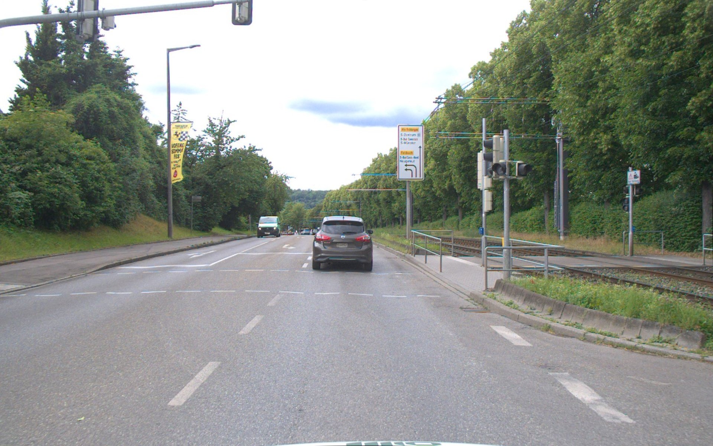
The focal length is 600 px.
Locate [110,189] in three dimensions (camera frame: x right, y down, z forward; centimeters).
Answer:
(-1142, -128, 2723)

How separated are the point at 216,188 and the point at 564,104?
107ft

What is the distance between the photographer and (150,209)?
133ft

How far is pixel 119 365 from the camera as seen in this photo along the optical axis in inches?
243

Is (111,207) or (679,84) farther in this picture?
(111,207)

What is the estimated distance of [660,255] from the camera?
22709mm

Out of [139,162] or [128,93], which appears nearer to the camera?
[139,162]

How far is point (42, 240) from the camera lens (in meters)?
21.3

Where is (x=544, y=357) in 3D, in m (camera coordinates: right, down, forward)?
(2.12, 1.53, 6.96)

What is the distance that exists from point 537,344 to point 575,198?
31.2m

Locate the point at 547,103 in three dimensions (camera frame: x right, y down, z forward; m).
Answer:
(11.34, -6.78, 36.68)

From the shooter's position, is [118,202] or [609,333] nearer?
[609,333]

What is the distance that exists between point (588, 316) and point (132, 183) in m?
28.0

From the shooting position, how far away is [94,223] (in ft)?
89.0

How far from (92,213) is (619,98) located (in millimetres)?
23022

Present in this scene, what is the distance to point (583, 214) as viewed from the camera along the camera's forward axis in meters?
33.0

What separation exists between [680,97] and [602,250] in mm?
6939

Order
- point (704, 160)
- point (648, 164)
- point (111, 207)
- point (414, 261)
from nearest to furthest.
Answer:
point (414, 261) < point (704, 160) < point (648, 164) < point (111, 207)

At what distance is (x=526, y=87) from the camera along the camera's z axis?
38598 millimetres

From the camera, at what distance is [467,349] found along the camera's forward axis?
722cm

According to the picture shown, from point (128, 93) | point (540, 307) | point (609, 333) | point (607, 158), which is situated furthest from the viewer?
point (128, 93)

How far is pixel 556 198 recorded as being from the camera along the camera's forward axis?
1401 inches

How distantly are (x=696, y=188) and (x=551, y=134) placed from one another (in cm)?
1439
